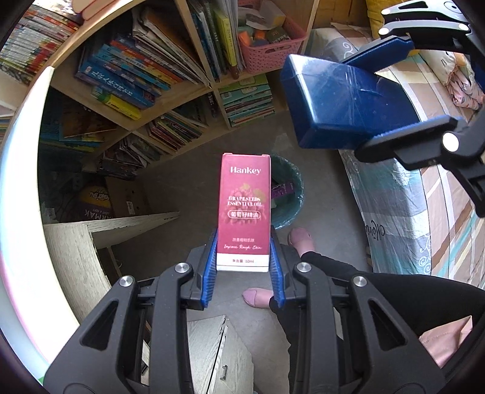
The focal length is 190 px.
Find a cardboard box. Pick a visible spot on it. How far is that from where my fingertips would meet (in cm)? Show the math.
Where the fingertips would meet: at (243, 238), depth: about 13.1 cm
Cardboard box: at (245, 193), depth: about 10.2 cm
Forward = object depth - fingertip depth = 10.2 - 13.1 = -2.9 cm
Right of the fingertips: about 0.1 cm
Down from the fingertips: about -3.3 cm
Straight-line distance = sqrt(forward^2 + right^2 + down^2) = sqrt((-2.9)^2 + 0.1^2 + (-3.3)^2) = 4.4 cm
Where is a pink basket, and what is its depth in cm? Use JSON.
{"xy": [265, 58], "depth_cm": 40.9}
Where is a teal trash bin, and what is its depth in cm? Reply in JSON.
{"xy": [283, 171], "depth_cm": 62.5}
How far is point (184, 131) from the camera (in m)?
0.739
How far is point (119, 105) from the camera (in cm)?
39.0
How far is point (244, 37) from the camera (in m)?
0.386
